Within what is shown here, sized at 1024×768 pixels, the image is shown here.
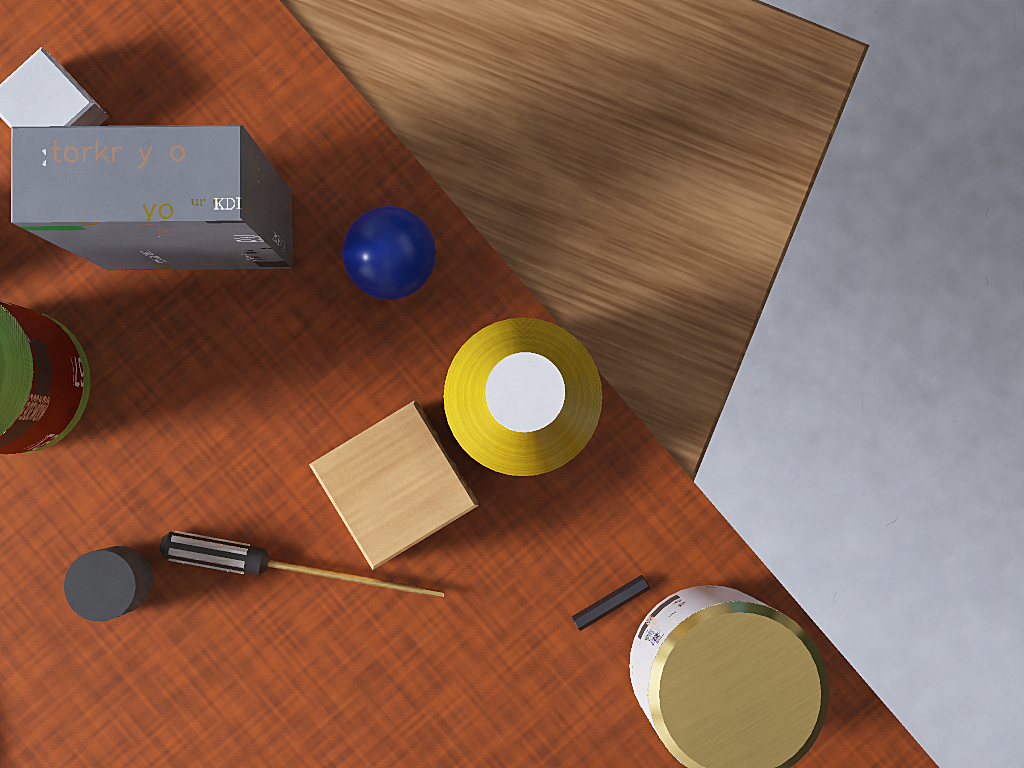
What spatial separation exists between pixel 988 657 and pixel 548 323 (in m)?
1.126

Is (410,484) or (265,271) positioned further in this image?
(265,271)

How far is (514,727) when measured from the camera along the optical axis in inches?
33.93

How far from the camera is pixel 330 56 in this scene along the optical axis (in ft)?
2.876

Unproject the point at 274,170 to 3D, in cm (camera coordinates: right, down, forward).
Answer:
(-10.2, -9.2, 80.0)

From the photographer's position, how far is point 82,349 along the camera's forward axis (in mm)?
866

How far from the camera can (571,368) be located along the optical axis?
0.733 meters

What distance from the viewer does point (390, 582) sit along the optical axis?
0.856m

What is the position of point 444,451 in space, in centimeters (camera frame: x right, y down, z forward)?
(-3.0, 3.0, 81.4)

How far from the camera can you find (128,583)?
0.820m

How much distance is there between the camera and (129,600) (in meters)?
0.820

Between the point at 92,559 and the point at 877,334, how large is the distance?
3.572 feet

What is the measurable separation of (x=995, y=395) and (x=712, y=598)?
1047 mm

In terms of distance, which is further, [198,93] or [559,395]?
[198,93]

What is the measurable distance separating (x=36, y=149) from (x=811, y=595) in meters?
1.187

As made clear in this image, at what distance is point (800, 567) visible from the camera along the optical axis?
175.2cm

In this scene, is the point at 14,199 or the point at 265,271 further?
the point at 265,271
